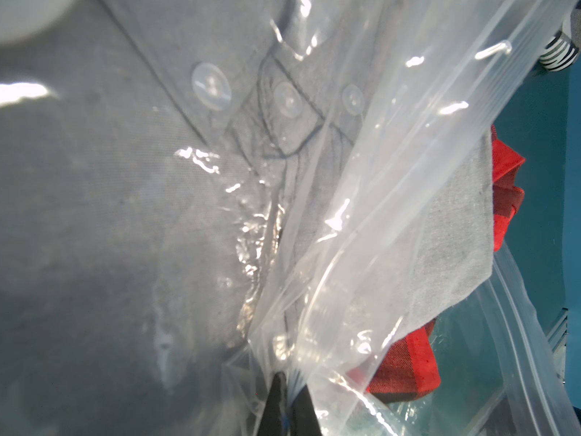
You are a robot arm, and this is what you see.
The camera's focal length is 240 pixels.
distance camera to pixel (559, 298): 0.446 m
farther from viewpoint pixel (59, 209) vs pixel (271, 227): pixel (271, 227)
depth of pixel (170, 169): 0.072 m
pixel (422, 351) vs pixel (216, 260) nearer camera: pixel (216, 260)
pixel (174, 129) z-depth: 0.070 m
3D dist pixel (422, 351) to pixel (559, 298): 0.507 m
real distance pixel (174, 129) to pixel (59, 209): 0.034 m
